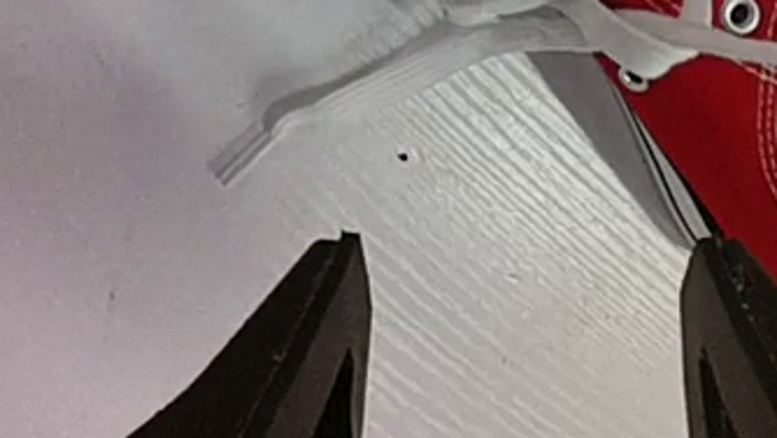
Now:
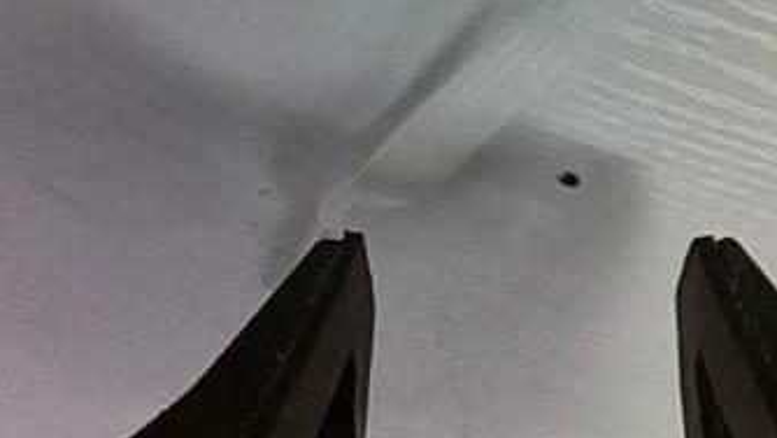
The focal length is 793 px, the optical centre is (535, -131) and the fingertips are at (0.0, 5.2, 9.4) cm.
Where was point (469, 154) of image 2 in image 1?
[360, 121]
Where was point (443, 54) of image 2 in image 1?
[375, 60]
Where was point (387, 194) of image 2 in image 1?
[316, 125]
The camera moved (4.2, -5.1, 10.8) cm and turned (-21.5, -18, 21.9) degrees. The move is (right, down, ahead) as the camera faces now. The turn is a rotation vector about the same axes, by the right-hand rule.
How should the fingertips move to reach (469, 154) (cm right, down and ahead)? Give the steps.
In image 1: (360, 121)
Lens distortion: noticeable, but triangulation still works here
With the camera's turn undone = (360, 121) rotated by (21.5, 18, -21.9) degrees = (657, -183)
Parallax in y = -183 − 154 = -337 px
Pixels from centre = -183 − (-131) = -52 px
Depth = (focal length × move down − pixels from centre × move ahead) / parallax = (793 × (-5.1) − (-52) × 10.8) / (-337) = (-4044.3 − (-561.6)) / (-337) = -3482.7 / (-337) = 10.3 cm
Right of the camera ≈ -0.9 cm
Down from the camera ≈ 3.9 cm
From the fingertips = (right, down, depth) − fingertips = (-0.9, 3.9, 10.3) − (0.0, 5.2, 9.4) = (-0.9, -1.3, 0.9) cm
Would closing now pinch that exact spot? maybe
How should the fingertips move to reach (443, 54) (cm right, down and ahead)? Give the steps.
In image 1: (375, 60)
Lens distortion: small
With the camera's turn undone = (375, 60) rotated by (21.5, 18, -21.9) degrees = (648, -240)
Parallax in y = -240 − 54 = -294 px
Pixels from centre = -240 − (-131) = -109 px
Depth = (focal length × move down − pixels from centre × move ahead) / parallax = (793 × (-5.1) − (-109) × 10.8) / (-294) = (-4044.3 − (-1177.2)) / (-294) = -2867.1 / (-294) = 9.8 cm
Right of the camera = (x − centre x) × depth / focal length = (443 − 535) × 9.8 / 793 = -1.1 cm
Down from the camera = (y − centre y) × depth / focal length = (54 − (-131)) × 9.8 / 793 = 2.3 cm
From the fingertips = (right, down, depth) − fingertips = (-1.1, 2.3, 9.8) − (0.0, 5.2, 9.4) = (-1.1, -2.9, 0.4) cm
Would closing now pinch that exact spot? no
